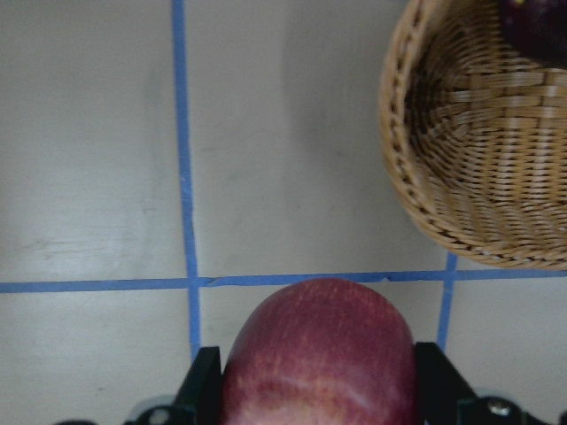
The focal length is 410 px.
Question: Is pixel column 115, row 306 farther from the camera than pixel column 423, row 380, or is it the other way around?
A: pixel column 115, row 306 B: pixel column 423, row 380
Answer: A: pixel column 115, row 306

Question: Is pixel column 130, row 374 farther from the camera than pixel column 309, row 83, or is it the other way around?
A: pixel column 130, row 374 B: pixel column 309, row 83
Answer: A: pixel column 130, row 374

Question: Report the point-to-point distance between pixel column 370, row 207 and pixel column 265, row 194.
A: 9.3 centimeters B: 13.1 centimeters
Answer: A: 9.3 centimeters

Question: Give the depth of pixel column 265, row 194 relative to the camera.
A: 23.8 centimeters B: 35.1 centimeters C: 16.2 centimeters D: 11.0 centimeters
Answer: B: 35.1 centimeters

Question: What's the straight distance from pixel column 309, row 83 over to pixel column 115, row 306?
A: 25.9 centimeters B: 55.6 centimeters
Answer: A: 25.9 centimeters

Question: please estimate depth for pixel column 370, row 207
A: 166.7 centimeters B: 100.0 centimeters C: 36.0 centimeters D: 60.0 centimeters
Answer: C: 36.0 centimeters

Question: 16 centimeters — is pixel column 67, row 121 closer than that to the camera?
A: No B: Yes
Answer: A: No

